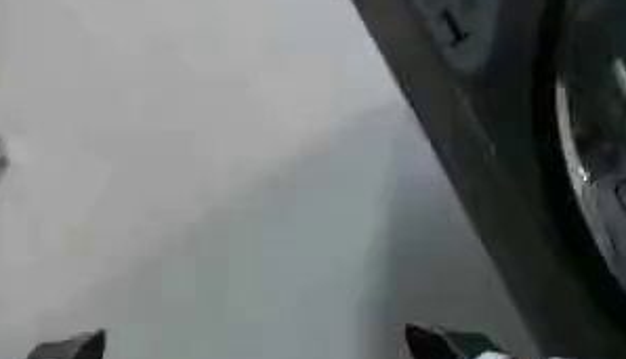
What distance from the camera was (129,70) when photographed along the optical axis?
62.00 inches

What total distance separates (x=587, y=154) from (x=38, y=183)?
1.394 metres

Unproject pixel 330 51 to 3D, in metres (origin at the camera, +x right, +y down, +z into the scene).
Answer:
(0.031, -0.261, 1.430)

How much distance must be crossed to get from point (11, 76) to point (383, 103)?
94.9 centimetres

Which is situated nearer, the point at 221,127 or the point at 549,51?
the point at 549,51

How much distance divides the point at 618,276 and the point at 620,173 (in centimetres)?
7.1

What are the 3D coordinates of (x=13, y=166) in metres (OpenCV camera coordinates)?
(-0.742, -0.031, 1.643)

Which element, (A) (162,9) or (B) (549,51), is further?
(A) (162,9)

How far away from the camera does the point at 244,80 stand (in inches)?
58.35

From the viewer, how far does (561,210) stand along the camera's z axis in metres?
0.549

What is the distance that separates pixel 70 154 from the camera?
1598mm

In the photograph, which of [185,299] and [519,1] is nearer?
[519,1]

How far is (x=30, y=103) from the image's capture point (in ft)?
5.408

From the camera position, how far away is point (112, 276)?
5.013ft

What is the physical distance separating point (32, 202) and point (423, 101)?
1266 mm

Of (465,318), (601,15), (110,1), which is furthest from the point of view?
(110,1)

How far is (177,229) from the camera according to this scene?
1491mm

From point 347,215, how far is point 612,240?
0.885 metres

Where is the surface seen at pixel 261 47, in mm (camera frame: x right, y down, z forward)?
(-114, -282, 1479)

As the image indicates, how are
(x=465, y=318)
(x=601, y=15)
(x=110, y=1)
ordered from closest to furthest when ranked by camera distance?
1. (x=601, y=15)
2. (x=465, y=318)
3. (x=110, y=1)

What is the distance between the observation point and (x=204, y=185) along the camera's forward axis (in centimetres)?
148.2

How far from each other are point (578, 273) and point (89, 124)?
4.207ft

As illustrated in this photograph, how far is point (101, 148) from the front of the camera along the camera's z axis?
1.573 metres
